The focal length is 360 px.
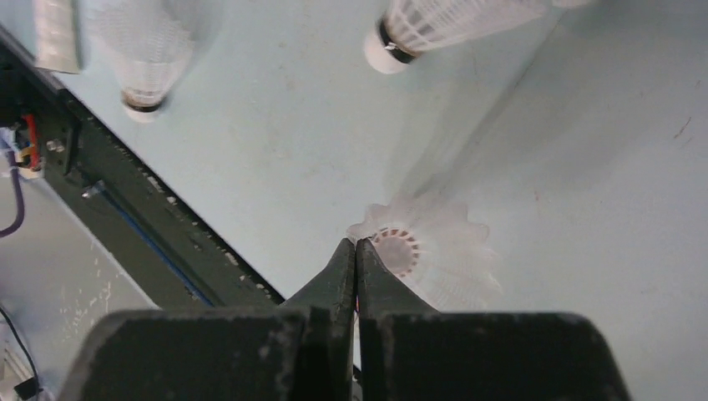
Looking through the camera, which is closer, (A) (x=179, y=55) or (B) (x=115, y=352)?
(B) (x=115, y=352)

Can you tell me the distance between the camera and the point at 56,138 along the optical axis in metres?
0.36

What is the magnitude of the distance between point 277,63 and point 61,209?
34.8 cm

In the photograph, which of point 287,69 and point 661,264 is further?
point 287,69

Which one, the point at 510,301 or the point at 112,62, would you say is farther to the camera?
the point at 112,62

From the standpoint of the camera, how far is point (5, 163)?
0.43 metres

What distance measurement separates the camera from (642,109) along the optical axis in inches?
6.05

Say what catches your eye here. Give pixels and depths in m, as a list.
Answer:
- shuttlecock [438,262]: 0.210 m
- table [584,167]: 0.168 m

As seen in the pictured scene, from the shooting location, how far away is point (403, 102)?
20.0 centimetres

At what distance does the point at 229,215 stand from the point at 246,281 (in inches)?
2.15

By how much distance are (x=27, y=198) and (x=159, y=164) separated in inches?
10.56

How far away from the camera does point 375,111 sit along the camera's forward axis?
209 mm

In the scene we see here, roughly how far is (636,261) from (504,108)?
96 mm

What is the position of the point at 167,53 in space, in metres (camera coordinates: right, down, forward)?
(-0.130, -0.102, 0.245)

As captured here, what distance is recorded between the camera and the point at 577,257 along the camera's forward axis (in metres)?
0.18

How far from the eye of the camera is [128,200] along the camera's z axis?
1.118 feet

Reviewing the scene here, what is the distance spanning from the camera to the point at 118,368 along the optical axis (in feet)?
0.10

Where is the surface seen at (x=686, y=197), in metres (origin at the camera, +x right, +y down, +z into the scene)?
(0.143, -0.002, 0.154)
